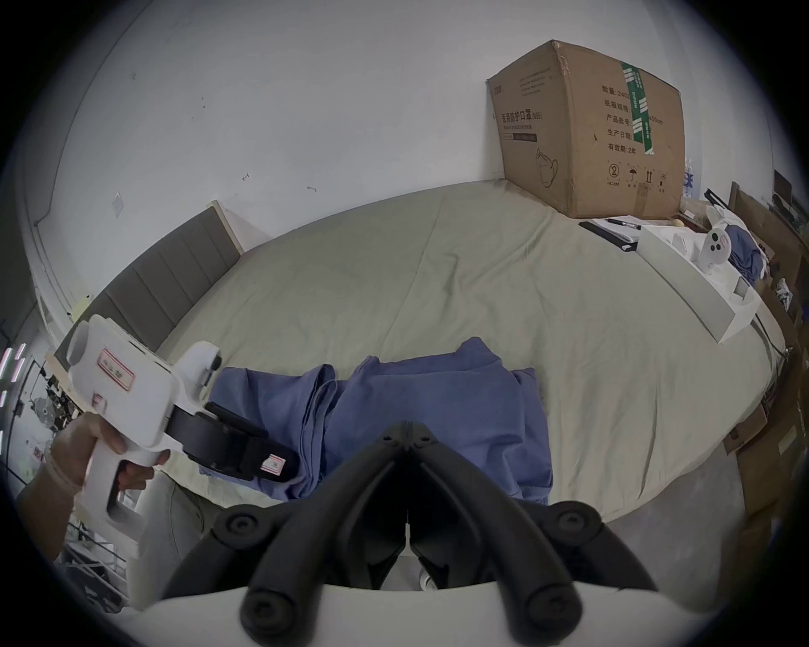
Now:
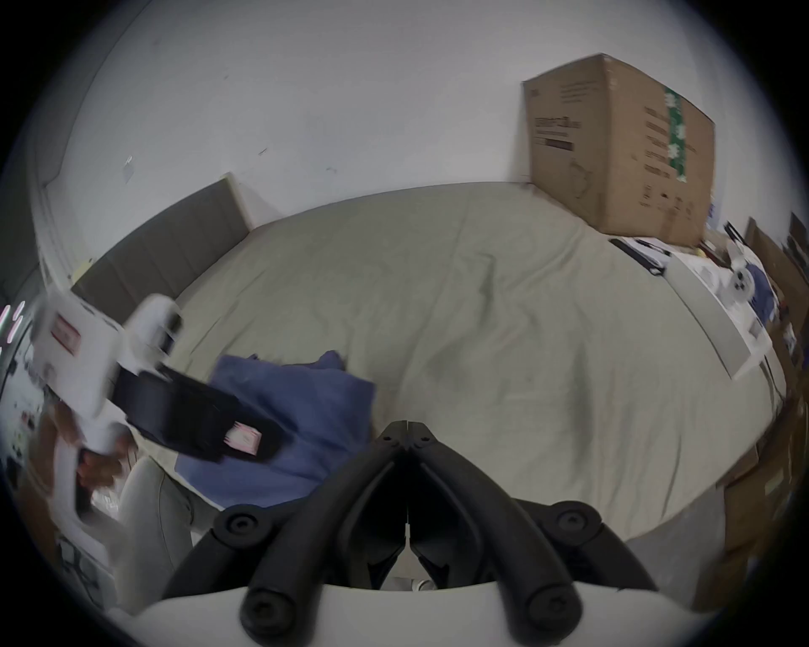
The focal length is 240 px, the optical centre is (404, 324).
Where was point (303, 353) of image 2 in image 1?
[289, 361]
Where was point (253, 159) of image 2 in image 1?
[236, 185]
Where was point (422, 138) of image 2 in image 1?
[394, 149]
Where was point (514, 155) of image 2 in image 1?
[485, 153]
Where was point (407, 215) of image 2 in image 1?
[382, 226]
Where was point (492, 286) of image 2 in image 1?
[454, 283]
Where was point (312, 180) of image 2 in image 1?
[294, 201]
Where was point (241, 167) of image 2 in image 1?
[226, 194]
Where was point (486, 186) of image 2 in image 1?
[460, 187]
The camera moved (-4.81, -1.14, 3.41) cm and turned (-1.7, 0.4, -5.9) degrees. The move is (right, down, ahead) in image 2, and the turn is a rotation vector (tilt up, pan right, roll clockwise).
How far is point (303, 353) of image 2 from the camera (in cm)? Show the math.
Match in image 1: (289, 361)
Lens distortion: too large to triangulate
Depth ≈ 31.8 cm
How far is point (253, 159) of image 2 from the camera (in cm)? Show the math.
Match in image 1: (236, 185)
Lens distortion: too large to triangulate
Depth ≈ 88.6 cm
